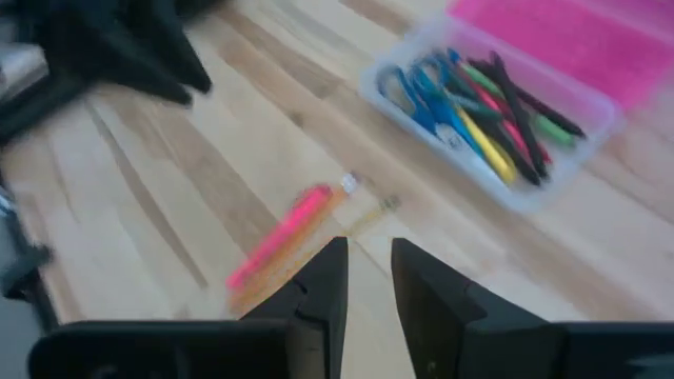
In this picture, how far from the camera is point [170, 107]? 0.454 m
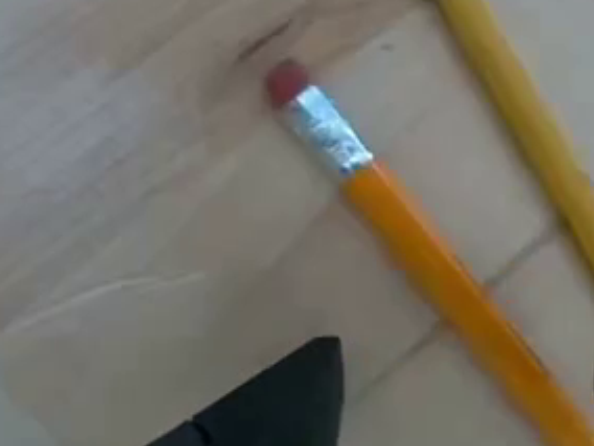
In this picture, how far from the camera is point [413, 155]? 0.110 m
